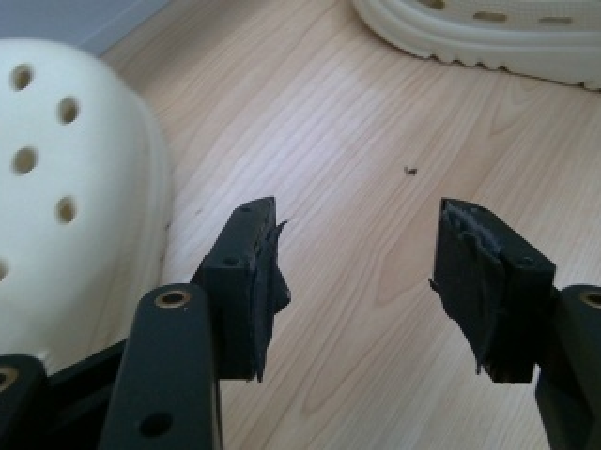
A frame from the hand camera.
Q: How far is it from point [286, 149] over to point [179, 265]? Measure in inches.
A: Around 3.1 in.
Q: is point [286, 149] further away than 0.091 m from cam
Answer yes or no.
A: yes
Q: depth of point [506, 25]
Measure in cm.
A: Somewhere near 22.6 cm.
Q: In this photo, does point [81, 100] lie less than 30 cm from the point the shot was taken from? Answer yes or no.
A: yes
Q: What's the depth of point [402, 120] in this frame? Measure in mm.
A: Estimated at 229 mm.
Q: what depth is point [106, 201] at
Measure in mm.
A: Depth: 136 mm.
